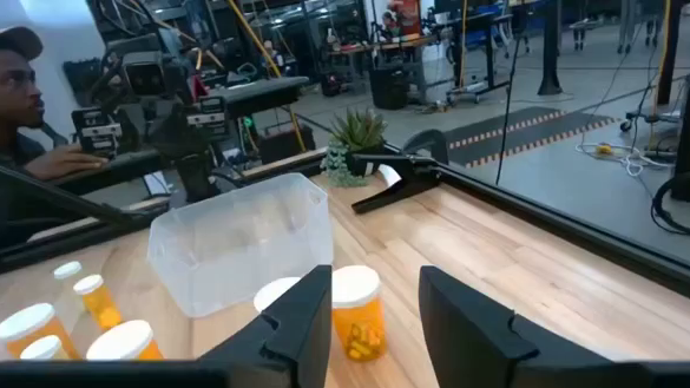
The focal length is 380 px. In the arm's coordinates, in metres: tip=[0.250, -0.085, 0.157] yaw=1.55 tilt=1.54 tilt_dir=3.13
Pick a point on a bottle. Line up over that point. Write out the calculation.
Bottle: pixel (356, 309)
Spot straight below the gripper: below the image
Gap right in the image ≈ -0.025 m
Gap up in the image ≈ 0.139 m
Image right, in the arm's axes = (cos(yaw), sin(yaw)) = (cos(1.55), sin(1.55)) = (0.021, 1.000)
Image up, in the arm's axes = (-sin(yaw), cos(yaw)) = (-1.000, 0.021)
Move = gap right × image right + gap up × image up = -0.025 × (0.021, 1.000) + 0.139 × (-1.000, 0.021) = (-0.140, -0.022) m
Target = tip + move = (0.250, -0.085) + (-0.140, -0.022) = (0.110, -0.107) m
Length of the move = √((-0.140)² + (-0.022)²) = 0.142 m
Already lined up (within 0.02 m)? 0.142 ≥ 0.02, so no
